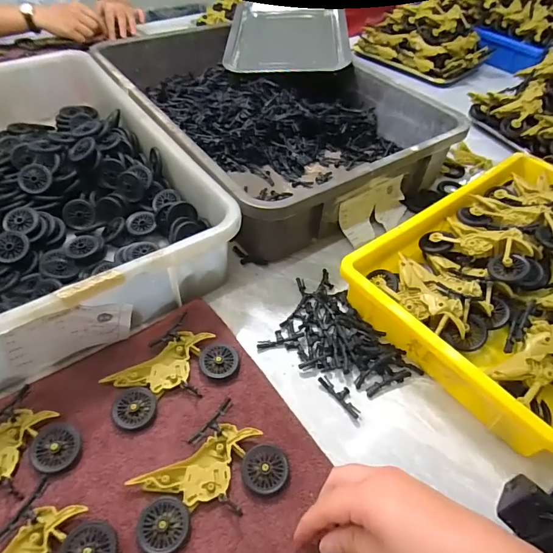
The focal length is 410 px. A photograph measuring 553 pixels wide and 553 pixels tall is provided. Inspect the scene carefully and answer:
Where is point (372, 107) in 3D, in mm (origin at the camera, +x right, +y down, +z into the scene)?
(156, -275, 669)

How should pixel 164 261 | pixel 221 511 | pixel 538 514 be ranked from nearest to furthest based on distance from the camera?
pixel 538 514
pixel 221 511
pixel 164 261

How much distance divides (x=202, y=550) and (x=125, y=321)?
196 mm

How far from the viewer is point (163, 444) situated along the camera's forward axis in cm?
34.6

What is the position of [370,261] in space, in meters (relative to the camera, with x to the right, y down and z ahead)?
(0.100, -0.016, 0.438)

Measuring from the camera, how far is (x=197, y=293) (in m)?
0.452

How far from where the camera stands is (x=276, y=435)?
356mm

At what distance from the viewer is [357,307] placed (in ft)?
1.446

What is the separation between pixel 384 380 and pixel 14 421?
32.9 cm

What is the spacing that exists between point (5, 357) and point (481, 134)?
0.752 m

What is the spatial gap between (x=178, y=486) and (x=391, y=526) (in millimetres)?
164

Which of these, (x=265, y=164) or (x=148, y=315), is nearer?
(x=148, y=315)

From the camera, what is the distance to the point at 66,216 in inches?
20.19

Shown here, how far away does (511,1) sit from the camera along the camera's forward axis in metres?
0.905

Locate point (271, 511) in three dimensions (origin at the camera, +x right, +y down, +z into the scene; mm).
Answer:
(-4, 182, 319)

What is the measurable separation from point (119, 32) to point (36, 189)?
0.615m

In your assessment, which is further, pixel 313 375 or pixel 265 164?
pixel 265 164

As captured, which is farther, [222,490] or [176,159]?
[176,159]

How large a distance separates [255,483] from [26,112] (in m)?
0.724

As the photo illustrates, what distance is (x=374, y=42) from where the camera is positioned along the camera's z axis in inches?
35.09

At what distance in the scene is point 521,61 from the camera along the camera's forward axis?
876mm

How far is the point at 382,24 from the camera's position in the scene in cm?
90.4

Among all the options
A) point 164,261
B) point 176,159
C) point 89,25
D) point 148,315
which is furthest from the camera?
point 89,25
